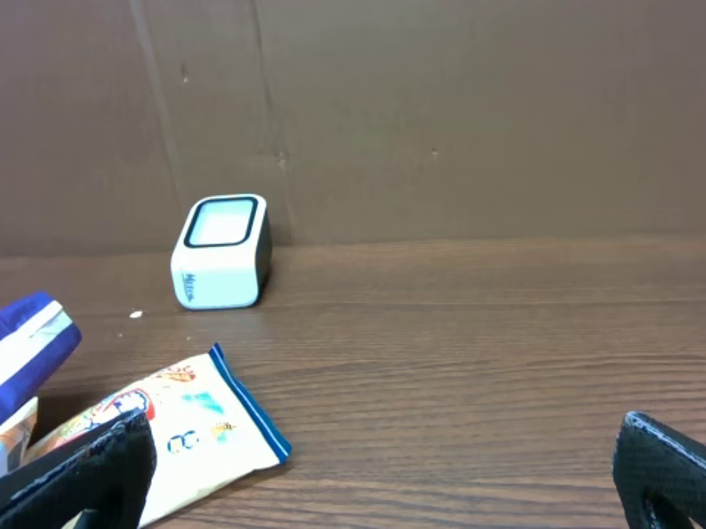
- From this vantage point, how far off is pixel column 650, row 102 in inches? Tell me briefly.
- The depth is 20.9 inches.
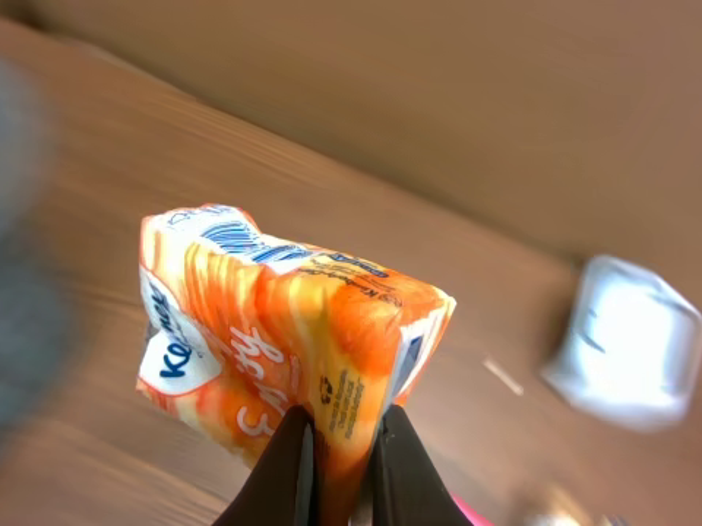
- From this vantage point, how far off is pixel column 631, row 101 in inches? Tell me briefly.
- The depth is 15.3 inches.
